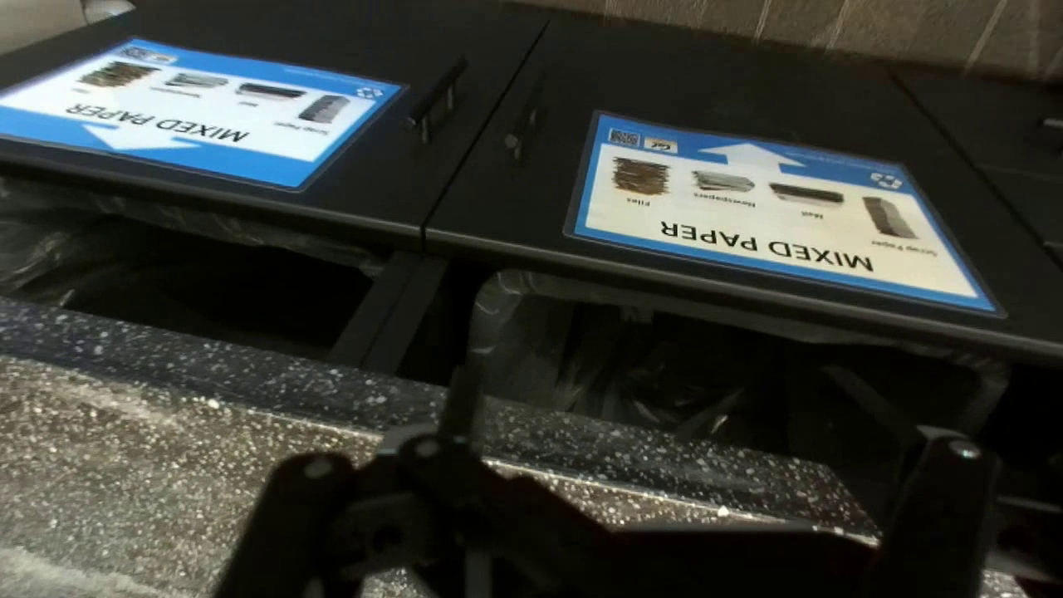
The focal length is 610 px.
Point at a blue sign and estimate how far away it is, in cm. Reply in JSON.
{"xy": [234, 117], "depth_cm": 48.3}
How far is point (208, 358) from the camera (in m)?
0.269
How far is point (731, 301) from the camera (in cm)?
39.3
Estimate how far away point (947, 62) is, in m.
0.899
